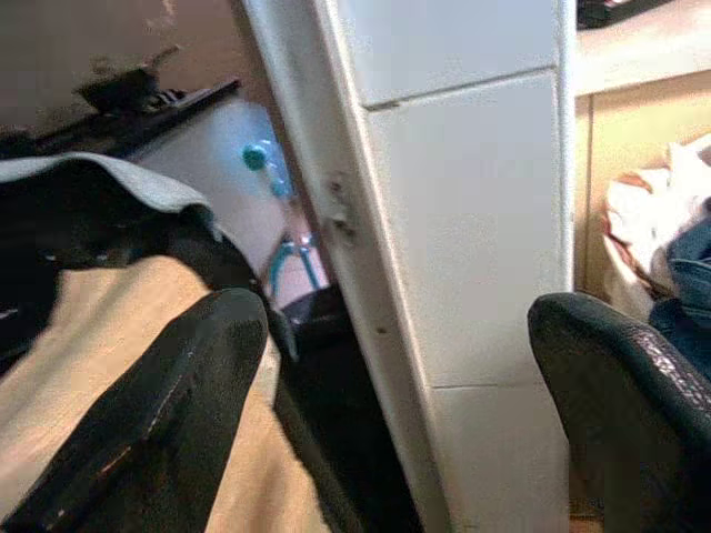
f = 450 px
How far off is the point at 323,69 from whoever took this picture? Roughly 26 centimetres.
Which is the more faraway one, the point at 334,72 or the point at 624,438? The point at 334,72 is further away.
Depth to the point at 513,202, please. Approximately 31 centimetres.
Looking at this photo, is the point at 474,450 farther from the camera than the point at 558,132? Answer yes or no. Yes
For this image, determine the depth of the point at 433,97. Roughly 27 centimetres from the viewpoint.
